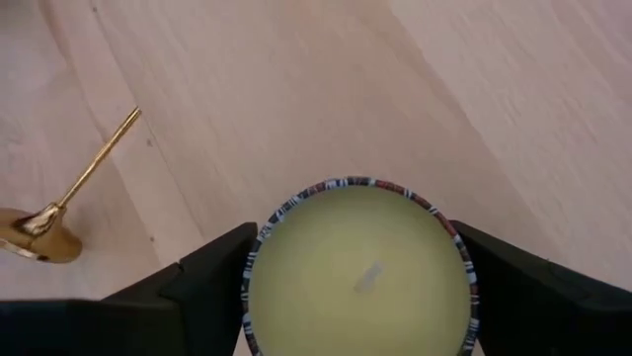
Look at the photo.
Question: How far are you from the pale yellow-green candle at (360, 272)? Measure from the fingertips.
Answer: Approximately 16 millimeters.

